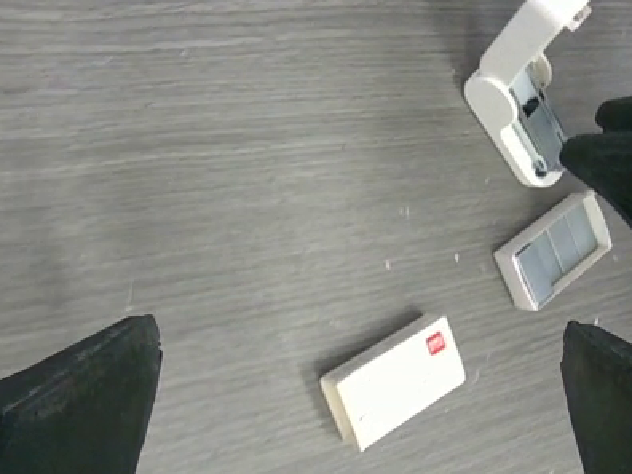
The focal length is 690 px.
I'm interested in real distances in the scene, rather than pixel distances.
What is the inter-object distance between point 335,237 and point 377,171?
32mm

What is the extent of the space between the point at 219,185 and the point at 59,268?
59 mm

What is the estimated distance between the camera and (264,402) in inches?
10.25

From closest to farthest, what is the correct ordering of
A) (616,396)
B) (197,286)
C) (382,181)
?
(616,396), (197,286), (382,181)

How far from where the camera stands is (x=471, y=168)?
294 mm

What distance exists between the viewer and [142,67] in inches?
9.19

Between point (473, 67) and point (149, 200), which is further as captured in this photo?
point (473, 67)

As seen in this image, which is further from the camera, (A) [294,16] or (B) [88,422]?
(A) [294,16]

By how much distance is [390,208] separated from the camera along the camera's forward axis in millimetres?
278

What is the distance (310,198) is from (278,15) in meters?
0.068

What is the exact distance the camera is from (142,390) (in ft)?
0.464

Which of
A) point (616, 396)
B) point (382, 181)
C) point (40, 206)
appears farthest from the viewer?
point (382, 181)

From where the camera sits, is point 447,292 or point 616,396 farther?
point 447,292

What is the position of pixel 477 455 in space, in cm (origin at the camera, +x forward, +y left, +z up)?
(30.8, -7.4, -10.0)

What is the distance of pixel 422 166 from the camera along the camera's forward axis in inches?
11.16

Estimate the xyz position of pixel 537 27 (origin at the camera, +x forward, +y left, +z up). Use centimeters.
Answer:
(23.3, -7.6, 7.2)

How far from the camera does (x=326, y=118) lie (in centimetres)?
26.3

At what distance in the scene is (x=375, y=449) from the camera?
0.930ft

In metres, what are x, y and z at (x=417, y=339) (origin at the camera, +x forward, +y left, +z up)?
(0.269, -0.040, -0.040)

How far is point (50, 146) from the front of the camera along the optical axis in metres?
0.223

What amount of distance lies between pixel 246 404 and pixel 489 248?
12.5cm

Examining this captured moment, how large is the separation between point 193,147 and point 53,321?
0.073 m
